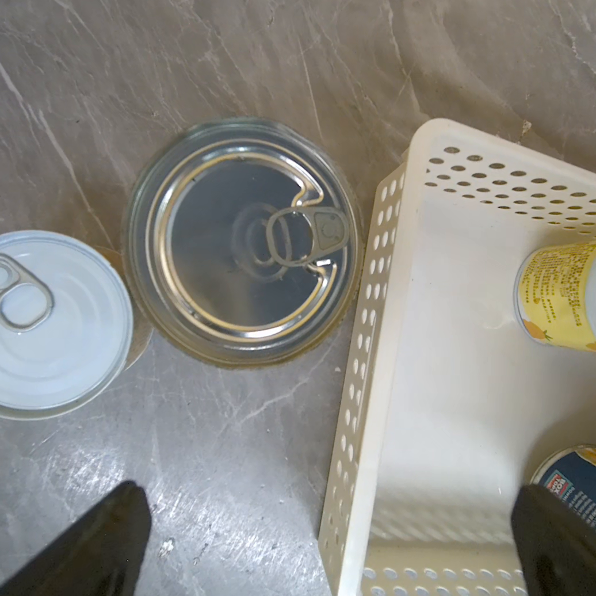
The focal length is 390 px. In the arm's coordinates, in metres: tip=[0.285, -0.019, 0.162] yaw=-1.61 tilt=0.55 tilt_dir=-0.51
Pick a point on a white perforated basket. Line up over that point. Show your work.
White perforated basket: at (465, 401)
Spot straight below the gripper: (258, 374)
Offset right in the image ≈ 0.153 m
Offset up in the image ≈ -0.027 m
Image right, in the arm's axes = (cos(yaw), sin(yaw)) = (cos(-1.61), sin(-1.61)) = (-0.039, -0.999)
Image up, in the arm's axes = (-sin(yaw), cos(yaw)) = (0.999, -0.039)
Move = offset right × image right + offset up × image up = 0.153 × (-0.039, -0.999) + (-0.027) × (0.999, -0.039) = (-0.033, -0.152) m
Target = tip + move = (0.285, -0.019) + (-0.033, -0.152) = (0.252, -0.171) m
Distance to move = √((-0.033)² + (-0.152)²) = 0.156 m
Lined up to begin with (within 0.02 m)? 0.156 ≥ 0.02, so no
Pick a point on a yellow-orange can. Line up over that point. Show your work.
Yellow-orange can: at (592, 290)
Spot straight below the gripper: (258, 374)
Offset right in the image ≈ 0.204 m
Offset up in the image ≈ 0.049 m
Image right, in the arm's axes = (cos(yaw), sin(yaw)) = (cos(-1.61), sin(-1.61)) = (-0.039, -0.999)
Image up, in the arm's axes = (-sin(yaw), cos(yaw)) = (0.999, -0.039)
Move = offset right × image right + offset up × image up = 0.204 × (-0.039, -0.999) + 0.049 × (0.999, -0.039) = (0.041, -0.206) m
Target = tip + move = (0.285, -0.019) + (0.041, -0.206) = (0.326, -0.225) m
Distance to move = √(0.041² + (-0.206)²) = 0.210 m
Lined up to begin with (within 0.02 m)? 0.210 ≥ 0.02, so no
